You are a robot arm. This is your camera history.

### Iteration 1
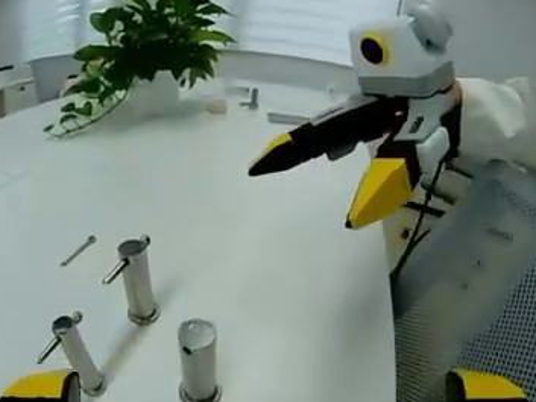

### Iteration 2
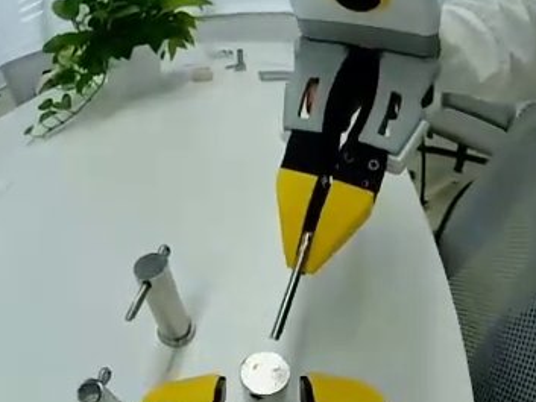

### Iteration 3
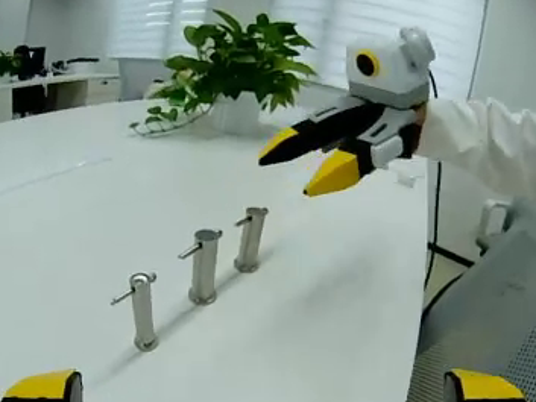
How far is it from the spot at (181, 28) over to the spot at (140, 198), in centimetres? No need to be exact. 319 centimetres.
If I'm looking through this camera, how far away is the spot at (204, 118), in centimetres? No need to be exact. 94 centimetres.
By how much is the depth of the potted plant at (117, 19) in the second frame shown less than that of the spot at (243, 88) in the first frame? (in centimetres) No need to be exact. 74 centimetres.
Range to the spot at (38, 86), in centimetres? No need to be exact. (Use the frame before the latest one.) 118 centimetres.
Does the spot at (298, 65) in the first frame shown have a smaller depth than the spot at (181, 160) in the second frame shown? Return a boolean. False
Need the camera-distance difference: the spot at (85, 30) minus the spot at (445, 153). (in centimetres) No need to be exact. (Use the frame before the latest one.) -154 centimetres.
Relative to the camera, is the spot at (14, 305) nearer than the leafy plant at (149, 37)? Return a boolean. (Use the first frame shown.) True
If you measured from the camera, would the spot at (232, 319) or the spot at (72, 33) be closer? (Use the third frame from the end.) The spot at (232, 319).
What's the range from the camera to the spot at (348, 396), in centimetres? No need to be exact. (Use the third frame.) 20 centimetres.
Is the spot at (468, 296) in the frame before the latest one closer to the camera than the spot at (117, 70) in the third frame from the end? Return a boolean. True
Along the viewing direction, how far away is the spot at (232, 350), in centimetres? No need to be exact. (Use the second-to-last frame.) 19 centimetres.
